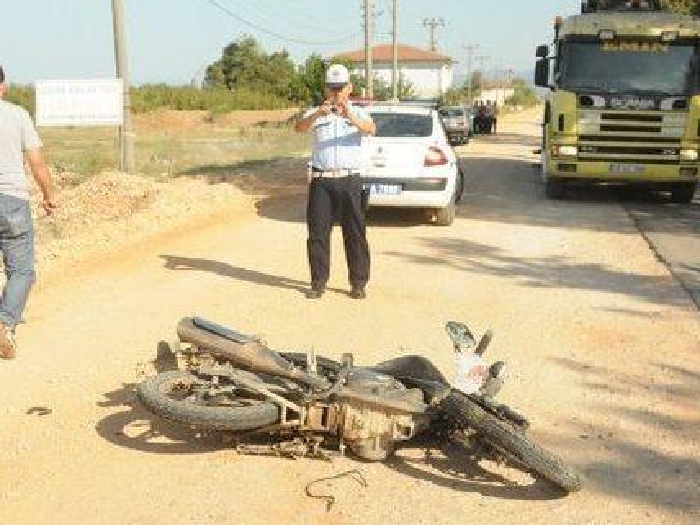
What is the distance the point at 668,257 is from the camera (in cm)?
1019

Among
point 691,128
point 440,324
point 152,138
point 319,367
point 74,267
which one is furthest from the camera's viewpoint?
point 152,138

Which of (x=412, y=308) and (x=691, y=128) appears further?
(x=691, y=128)

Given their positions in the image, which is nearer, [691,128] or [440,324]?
[440,324]

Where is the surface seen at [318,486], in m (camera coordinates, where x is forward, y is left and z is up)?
(4.20, 0.15, -1.03)

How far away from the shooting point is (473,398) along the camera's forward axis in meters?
4.36

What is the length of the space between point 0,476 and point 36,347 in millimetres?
2088

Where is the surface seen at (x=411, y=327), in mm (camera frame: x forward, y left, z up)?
(6887, -459, -490)

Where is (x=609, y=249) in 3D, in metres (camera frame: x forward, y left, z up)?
(10.68, -3.00, 0.15)

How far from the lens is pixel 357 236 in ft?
24.9

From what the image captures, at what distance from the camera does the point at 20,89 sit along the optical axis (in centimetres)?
5747

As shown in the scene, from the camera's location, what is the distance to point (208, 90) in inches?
2866

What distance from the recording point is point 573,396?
5.48 m

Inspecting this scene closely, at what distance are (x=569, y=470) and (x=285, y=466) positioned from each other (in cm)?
133

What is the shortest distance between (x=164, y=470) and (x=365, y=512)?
3.38 feet

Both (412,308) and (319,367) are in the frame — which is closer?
(319,367)

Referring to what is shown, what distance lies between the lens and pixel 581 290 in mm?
8419

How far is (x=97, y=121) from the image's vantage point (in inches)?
613

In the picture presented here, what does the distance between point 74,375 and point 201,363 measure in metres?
1.36

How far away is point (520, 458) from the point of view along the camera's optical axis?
13.5 ft

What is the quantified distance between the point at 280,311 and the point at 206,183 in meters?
9.37

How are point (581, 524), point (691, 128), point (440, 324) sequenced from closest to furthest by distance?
point (581, 524) < point (440, 324) < point (691, 128)

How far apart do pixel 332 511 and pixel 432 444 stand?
2.74 feet
